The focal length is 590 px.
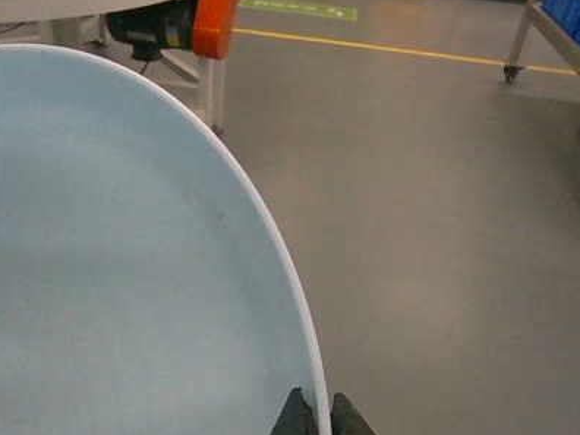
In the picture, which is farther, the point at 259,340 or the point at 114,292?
the point at 114,292

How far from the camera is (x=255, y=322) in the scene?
10.3 centimetres

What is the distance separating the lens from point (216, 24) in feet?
5.94

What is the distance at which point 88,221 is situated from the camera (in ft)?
0.43

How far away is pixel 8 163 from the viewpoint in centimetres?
13.7

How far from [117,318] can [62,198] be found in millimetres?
32

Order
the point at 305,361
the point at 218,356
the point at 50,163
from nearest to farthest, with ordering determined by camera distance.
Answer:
the point at 305,361 < the point at 218,356 < the point at 50,163

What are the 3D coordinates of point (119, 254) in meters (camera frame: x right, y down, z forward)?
(-0.038, 0.008, 0.127)

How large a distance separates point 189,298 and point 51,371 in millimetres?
38

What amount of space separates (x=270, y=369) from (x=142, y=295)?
3.8 centimetres

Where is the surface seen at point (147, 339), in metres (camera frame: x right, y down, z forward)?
(-0.030, 0.026, 0.120)

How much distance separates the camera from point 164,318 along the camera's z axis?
0.12 meters

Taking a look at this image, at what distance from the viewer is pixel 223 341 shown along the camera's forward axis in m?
0.11

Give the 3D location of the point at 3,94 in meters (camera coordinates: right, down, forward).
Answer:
(-0.064, -0.027, 0.131)

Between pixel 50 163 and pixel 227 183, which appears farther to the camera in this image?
pixel 50 163

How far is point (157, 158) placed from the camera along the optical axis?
123 millimetres

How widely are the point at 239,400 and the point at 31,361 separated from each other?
0.06 metres

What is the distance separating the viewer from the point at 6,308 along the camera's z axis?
13.4 centimetres

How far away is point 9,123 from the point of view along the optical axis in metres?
0.13

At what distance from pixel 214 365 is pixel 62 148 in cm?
6.2

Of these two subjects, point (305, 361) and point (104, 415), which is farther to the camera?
point (104, 415)

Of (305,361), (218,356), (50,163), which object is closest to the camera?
(305,361)
